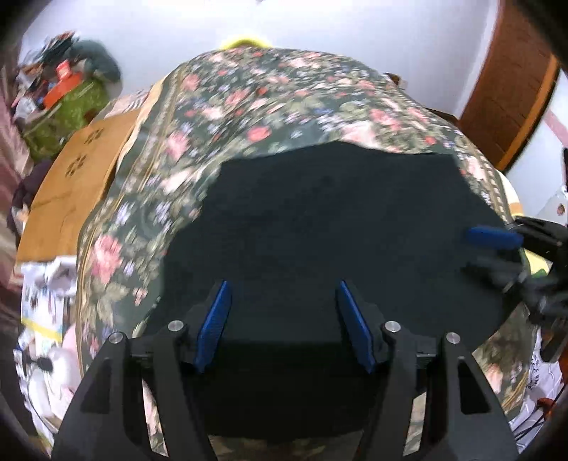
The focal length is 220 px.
* **distance from the floral bedspread at <277, 103> to the spot at <134, 319>:** 339 mm
* **black garment (x, y):** <337, 227>
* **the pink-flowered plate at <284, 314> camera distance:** No pink-flowered plate in this image
* **the spot at <249, 99> depth (from camera):** 391 mm
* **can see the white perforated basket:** No
